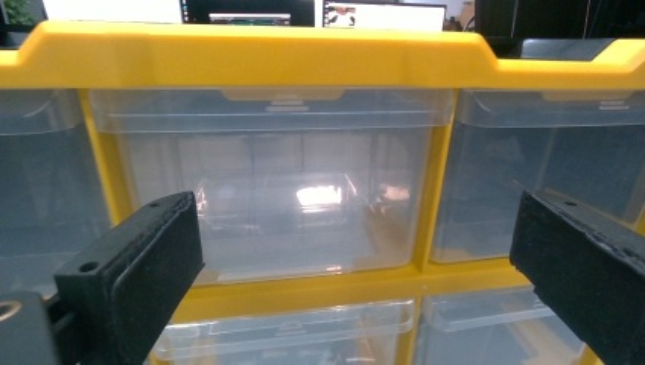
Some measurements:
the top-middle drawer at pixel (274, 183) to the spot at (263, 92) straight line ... 3.6 centimetres.
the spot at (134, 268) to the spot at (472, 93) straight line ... 11.0 centimetres.
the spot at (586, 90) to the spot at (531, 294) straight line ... 9.9 centimetres.
